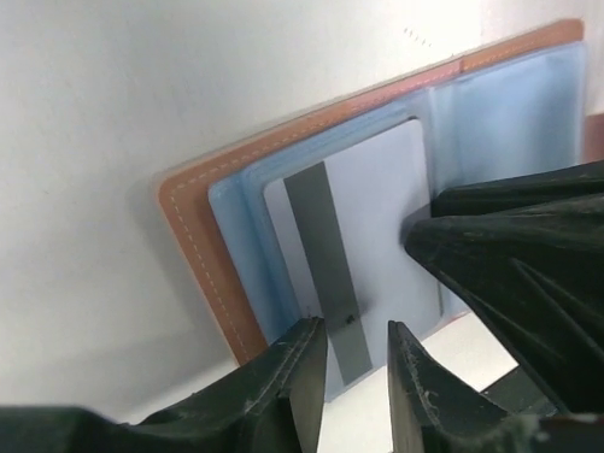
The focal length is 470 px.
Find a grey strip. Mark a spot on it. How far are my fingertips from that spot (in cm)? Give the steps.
Where the fingertips would meet: at (353, 325), depth ≈ 15.0 cm
Grey strip: at (308, 188), depth ≈ 13.3 cm
Forward = object depth - fingertip depth = 13.3 - 15.0 = -1.7 cm
Right of the fingertips ≈ -1.2 cm
Down from the fingertips ≈ -4.0 cm
Distance = sqrt(forward^2 + right^2 + down^2) = sqrt((-1.7)^2 + (-1.2)^2 + (-4.0)^2) = 4.5 cm
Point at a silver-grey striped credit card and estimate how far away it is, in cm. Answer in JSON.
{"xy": [340, 212], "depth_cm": 14.2}
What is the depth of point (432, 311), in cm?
18.8
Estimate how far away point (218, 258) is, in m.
0.131
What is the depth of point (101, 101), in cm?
10.3
